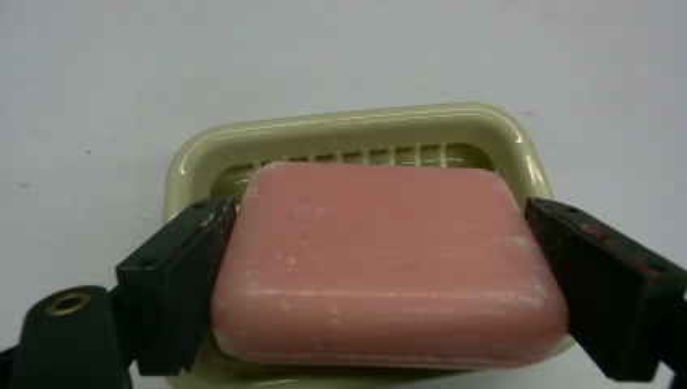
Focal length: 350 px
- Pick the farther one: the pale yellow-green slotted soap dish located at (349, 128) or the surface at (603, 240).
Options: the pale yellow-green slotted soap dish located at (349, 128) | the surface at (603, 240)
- the pale yellow-green slotted soap dish located at (349, 128)
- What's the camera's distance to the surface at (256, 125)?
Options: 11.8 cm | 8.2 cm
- 11.8 cm
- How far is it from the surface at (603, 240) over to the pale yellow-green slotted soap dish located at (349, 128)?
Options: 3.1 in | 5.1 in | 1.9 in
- 3.1 in
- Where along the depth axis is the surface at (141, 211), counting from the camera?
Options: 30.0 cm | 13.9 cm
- 13.9 cm
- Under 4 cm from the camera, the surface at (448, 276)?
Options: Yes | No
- No
